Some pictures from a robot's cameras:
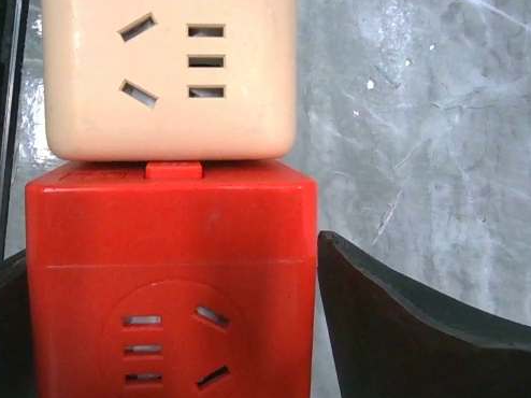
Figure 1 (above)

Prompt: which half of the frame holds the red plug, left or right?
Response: left

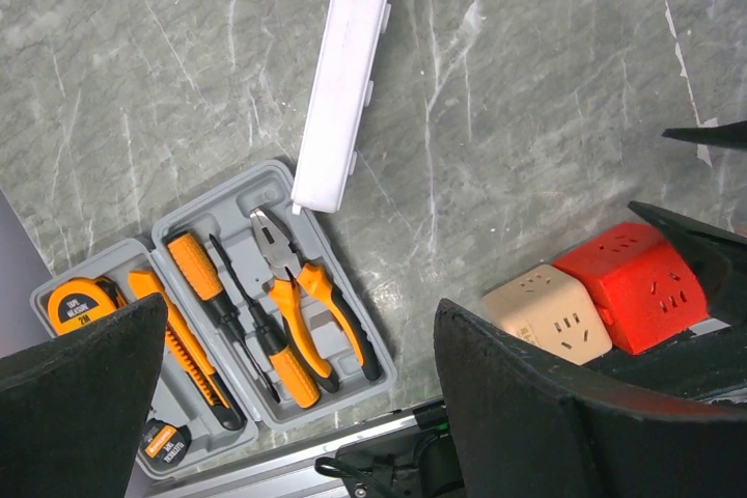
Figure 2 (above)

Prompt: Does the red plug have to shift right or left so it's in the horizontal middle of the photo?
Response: left

